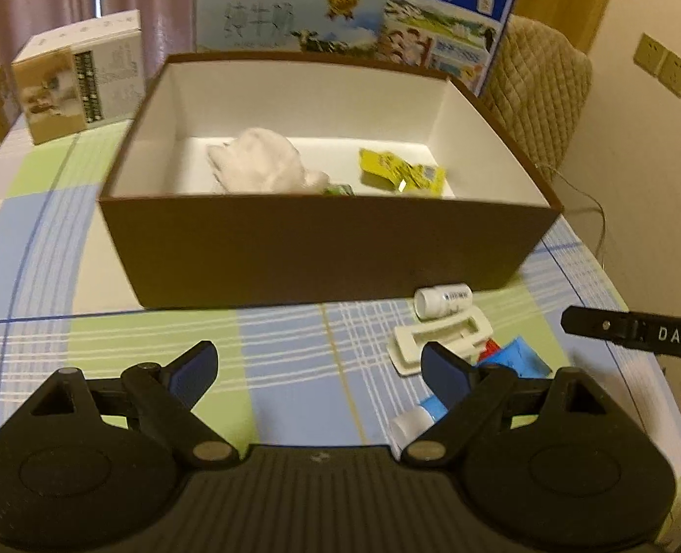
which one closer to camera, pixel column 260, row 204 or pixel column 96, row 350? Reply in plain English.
Pixel column 260, row 204 is nearer.
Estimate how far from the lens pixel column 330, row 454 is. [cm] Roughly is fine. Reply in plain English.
It's 6 cm away.
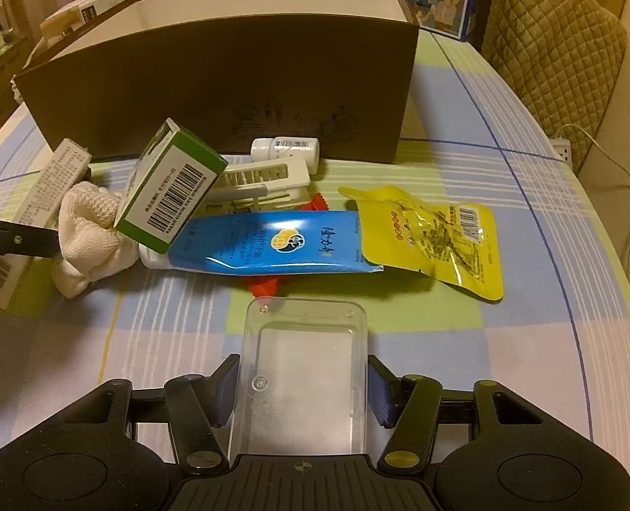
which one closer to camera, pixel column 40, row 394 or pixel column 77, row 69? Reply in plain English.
Pixel column 40, row 394 is nearer.
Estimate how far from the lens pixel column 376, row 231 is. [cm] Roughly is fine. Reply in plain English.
It's 17 cm away.
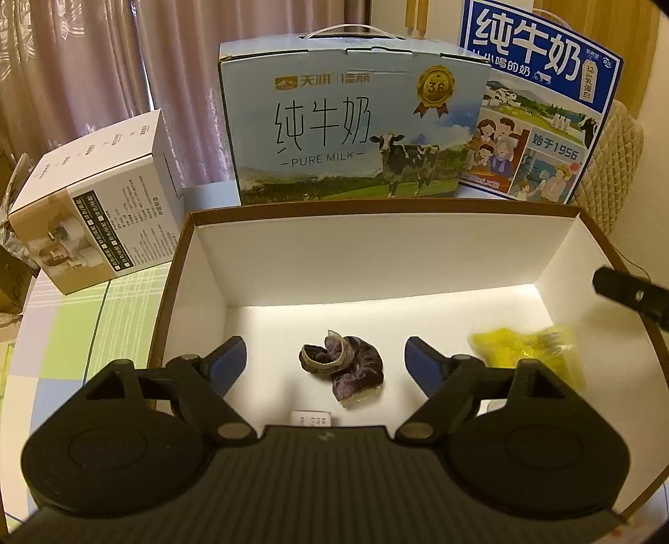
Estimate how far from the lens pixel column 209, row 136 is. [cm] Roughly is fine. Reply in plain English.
It's 109 cm away.
